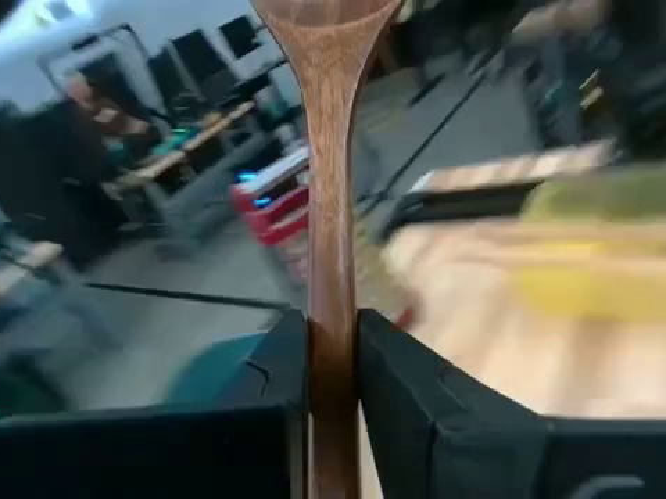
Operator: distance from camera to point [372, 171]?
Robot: 121.4 inches
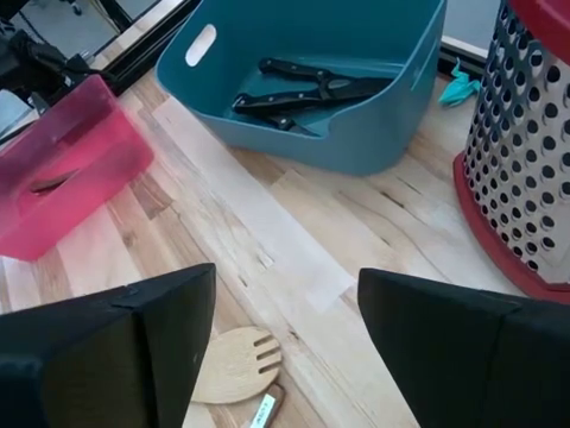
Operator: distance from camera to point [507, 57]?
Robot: 8.3 inches
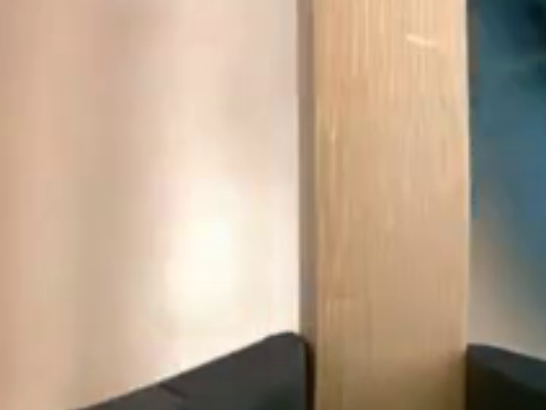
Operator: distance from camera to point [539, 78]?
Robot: 15.3 inches
